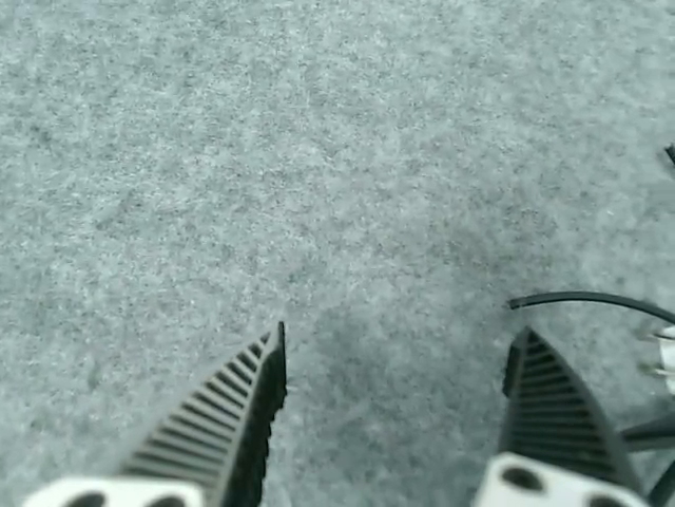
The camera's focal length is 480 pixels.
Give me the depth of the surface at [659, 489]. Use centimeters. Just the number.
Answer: 14.6
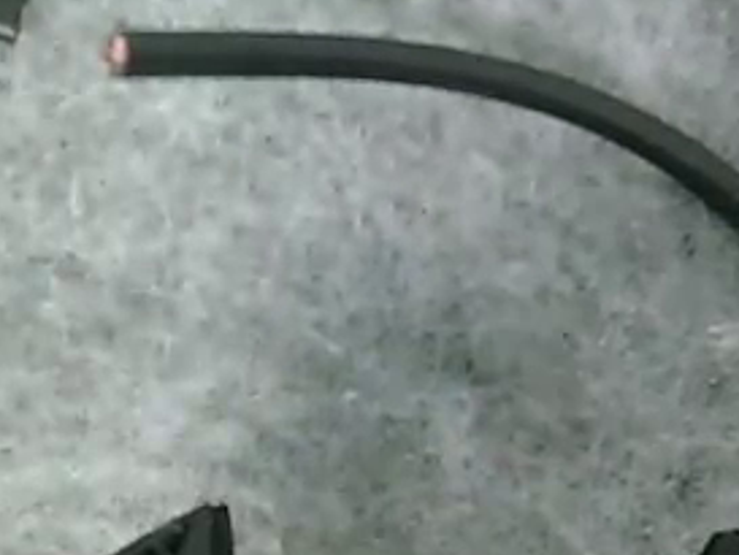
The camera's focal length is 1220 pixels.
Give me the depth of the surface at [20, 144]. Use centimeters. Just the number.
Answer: 13.5
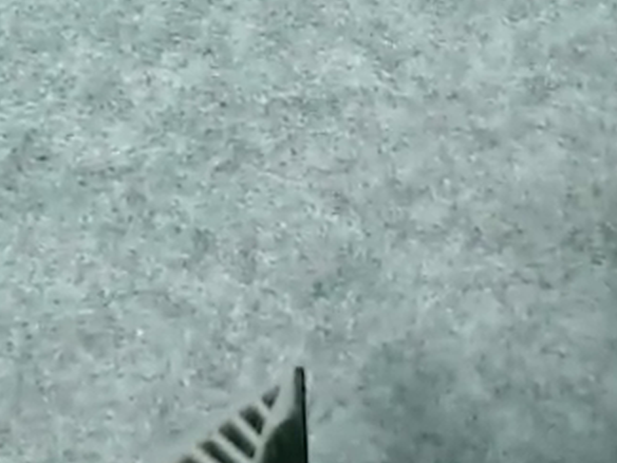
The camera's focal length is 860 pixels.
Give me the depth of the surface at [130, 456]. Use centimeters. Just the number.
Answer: 16.8
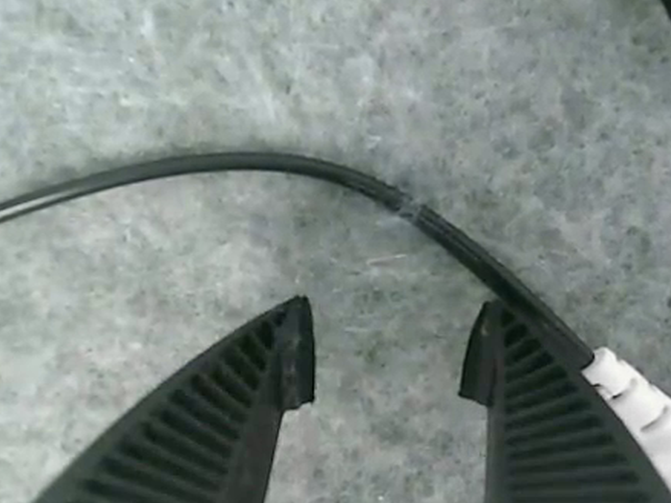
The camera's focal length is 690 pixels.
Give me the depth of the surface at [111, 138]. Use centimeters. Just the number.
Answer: 12.4
